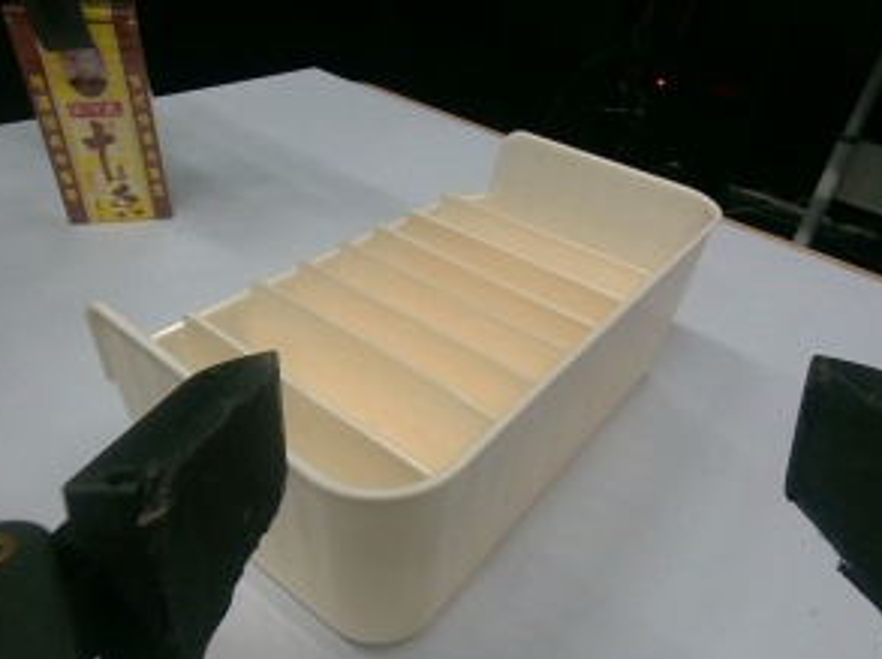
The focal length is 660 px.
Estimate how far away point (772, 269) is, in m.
0.45
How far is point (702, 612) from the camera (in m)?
0.24
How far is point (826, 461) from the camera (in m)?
0.09
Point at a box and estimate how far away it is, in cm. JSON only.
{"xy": [85, 76], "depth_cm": 35.4}
